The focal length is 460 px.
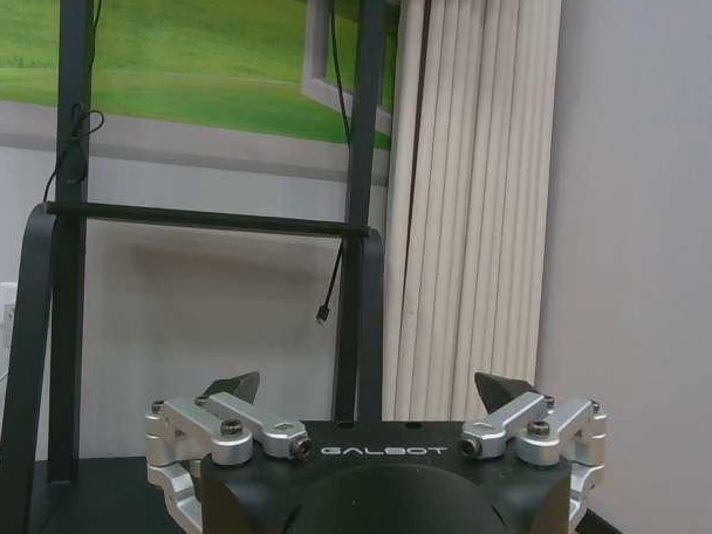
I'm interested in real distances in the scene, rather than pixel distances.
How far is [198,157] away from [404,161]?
42.5 centimetres

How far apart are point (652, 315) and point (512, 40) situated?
0.621 m

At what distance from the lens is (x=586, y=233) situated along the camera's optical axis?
0.969 m

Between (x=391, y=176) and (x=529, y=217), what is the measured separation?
1.072 feet

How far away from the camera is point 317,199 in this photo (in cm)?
102.9

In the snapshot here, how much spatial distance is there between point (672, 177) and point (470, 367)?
517mm

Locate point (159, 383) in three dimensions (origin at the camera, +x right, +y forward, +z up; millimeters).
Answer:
(-416, 955, -247)

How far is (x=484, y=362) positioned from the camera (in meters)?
1.008

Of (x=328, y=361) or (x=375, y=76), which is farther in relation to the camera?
(x=328, y=361)

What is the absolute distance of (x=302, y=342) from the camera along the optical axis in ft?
3.423

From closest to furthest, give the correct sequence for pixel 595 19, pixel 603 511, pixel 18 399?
pixel 18 399 < pixel 603 511 < pixel 595 19

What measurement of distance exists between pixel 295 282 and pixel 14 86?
0.651 metres

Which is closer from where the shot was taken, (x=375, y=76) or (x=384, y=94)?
(x=375, y=76)

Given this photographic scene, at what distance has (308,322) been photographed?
41.03 inches

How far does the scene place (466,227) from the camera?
0.987 metres

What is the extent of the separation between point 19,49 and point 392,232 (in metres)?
0.783

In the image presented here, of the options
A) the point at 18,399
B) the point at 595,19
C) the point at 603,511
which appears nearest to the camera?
the point at 18,399

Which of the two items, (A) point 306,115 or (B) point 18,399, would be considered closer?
(B) point 18,399

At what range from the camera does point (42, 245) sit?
0.658 metres

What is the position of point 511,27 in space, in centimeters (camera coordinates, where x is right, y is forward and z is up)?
(32.7, 97.8, 50.6)

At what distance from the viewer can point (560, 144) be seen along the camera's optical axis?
1.047 metres

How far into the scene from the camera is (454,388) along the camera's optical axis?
998 millimetres

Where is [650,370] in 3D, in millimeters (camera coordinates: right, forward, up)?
(524, 817, -185)
